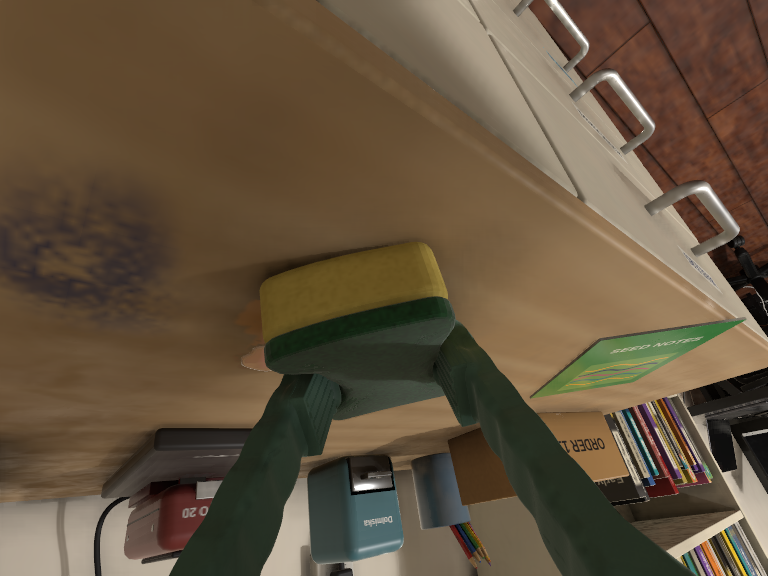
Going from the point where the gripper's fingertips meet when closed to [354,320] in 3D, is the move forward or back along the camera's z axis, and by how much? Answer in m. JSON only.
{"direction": "back", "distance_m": 0.053}

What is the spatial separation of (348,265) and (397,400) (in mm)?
88

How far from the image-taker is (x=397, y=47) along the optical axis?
0.10 m

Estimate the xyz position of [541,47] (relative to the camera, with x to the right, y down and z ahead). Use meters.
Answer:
(0.186, -0.283, 0.458)

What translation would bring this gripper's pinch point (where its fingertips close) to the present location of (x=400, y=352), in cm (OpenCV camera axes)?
(0.7, -1.0, -3.5)

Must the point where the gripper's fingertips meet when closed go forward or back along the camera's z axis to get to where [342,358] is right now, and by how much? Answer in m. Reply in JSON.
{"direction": "back", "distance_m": 0.040}

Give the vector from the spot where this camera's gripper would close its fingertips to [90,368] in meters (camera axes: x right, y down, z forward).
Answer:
(-0.136, 0.004, 0.007)

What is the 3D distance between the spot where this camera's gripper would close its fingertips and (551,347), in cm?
14.3

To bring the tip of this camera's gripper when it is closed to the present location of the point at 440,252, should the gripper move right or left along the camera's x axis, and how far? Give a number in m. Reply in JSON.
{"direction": "right", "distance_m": 0.022}

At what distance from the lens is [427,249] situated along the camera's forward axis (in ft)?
0.45

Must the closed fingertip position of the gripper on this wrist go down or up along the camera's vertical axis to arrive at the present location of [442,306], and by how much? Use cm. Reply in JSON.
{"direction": "up", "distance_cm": 2.7}

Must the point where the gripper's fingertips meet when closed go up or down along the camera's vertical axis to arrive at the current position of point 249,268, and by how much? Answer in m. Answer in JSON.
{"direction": "up", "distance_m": 0.040}

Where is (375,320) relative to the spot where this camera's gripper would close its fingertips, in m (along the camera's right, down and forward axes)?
(-0.002, -0.023, -0.053)

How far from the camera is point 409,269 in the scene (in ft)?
0.42

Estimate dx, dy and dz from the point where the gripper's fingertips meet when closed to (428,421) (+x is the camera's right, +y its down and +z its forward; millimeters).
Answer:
(47, 106, 232)

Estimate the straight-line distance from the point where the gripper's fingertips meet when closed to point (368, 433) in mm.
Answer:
265

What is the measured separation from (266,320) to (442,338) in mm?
60

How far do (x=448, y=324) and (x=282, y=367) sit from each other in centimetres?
5.6

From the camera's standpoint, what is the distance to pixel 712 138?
1.32m

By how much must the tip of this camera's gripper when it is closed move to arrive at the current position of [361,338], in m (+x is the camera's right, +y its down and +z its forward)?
(-0.006, -0.017, -0.051)
